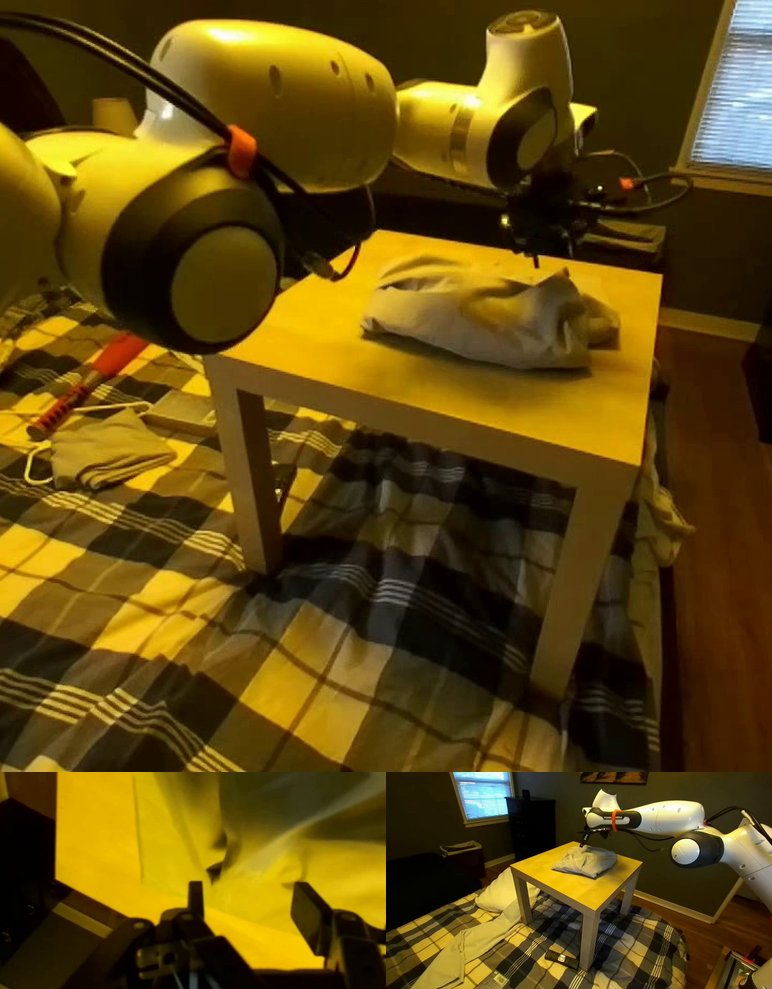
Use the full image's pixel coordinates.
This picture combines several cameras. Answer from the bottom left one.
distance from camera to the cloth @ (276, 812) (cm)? About 14.8 centimetres.
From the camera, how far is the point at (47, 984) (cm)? Estimated at 231.0 centimetres.
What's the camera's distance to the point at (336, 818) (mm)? Around 154 millimetres.
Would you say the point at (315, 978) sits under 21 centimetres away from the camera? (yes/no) Yes.
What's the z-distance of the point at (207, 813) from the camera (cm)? Looks like 19.7 centimetres.
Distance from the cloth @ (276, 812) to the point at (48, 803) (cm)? Just about 185.9 centimetres.
